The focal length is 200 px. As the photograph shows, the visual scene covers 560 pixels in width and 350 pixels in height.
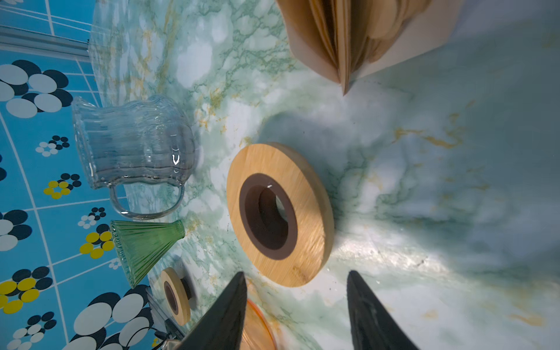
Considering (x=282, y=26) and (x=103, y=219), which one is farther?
(x=103, y=219)

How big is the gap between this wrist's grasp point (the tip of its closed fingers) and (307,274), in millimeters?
35

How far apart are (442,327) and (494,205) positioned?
0.070 meters

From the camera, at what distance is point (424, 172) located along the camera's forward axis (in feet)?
0.322

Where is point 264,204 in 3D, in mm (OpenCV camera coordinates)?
(-26, 26, 162)

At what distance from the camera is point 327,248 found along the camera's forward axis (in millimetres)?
116

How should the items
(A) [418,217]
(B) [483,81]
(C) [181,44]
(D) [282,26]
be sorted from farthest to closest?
1. (C) [181,44]
2. (D) [282,26]
3. (A) [418,217]
4. (B) [483,81]

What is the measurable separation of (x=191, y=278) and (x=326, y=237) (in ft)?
1.143

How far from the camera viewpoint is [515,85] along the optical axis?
0.243ft

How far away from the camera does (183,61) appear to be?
0.226 m

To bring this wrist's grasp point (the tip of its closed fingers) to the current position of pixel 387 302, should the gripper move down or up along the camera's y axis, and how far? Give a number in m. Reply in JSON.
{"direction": "down", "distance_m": 0.028}

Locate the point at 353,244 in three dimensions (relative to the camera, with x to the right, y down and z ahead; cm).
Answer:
(3.9, 4.7, 13.2)

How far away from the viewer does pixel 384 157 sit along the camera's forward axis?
0.357 ft

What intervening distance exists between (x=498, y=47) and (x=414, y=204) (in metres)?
0.070

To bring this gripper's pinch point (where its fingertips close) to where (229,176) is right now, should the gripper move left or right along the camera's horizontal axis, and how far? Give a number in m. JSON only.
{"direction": "left", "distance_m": 0.055}

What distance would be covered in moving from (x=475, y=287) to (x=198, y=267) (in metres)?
0.349

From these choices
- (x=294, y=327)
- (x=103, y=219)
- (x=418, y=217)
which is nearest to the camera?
(x=418, y=217)

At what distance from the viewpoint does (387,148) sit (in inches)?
4.20

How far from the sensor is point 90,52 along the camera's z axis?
51.9 centimetres

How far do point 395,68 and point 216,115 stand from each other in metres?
0.169

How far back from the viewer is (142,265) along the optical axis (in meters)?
0.263

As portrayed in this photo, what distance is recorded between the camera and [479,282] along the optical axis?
9.2 cm

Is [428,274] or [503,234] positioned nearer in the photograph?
[503,234]

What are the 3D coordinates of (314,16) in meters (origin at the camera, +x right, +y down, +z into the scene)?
(0.007, -0.058, 0.078)

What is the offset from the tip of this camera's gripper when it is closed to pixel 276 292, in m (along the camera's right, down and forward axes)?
(-0.019, 0.064, 0.102)

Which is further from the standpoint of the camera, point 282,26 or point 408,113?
point 282,26
